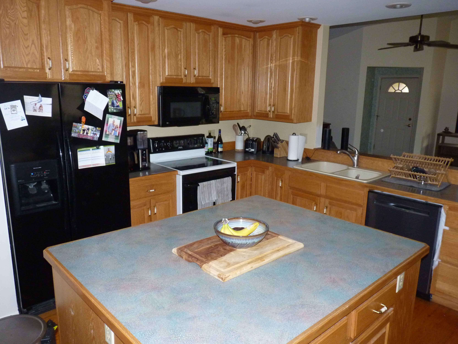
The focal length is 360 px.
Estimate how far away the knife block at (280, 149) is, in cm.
448.7
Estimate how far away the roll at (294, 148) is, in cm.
427.4
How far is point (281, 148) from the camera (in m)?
4.44
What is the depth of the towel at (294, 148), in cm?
427.4
